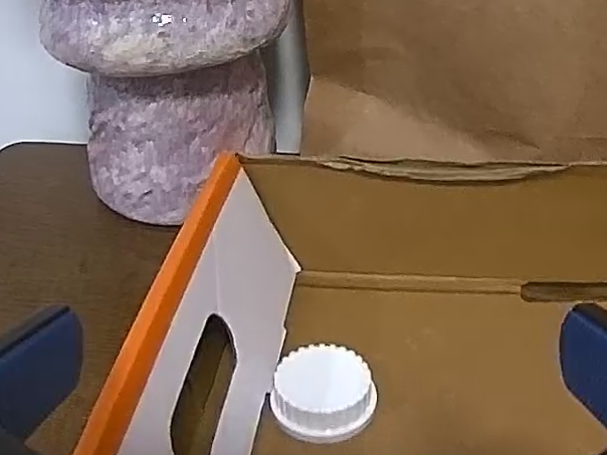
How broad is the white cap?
A grasp on the white cap requires a jaw opening of about 0.039 meters.
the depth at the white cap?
The white cap lies at roughly 0.263 meters from the camera.
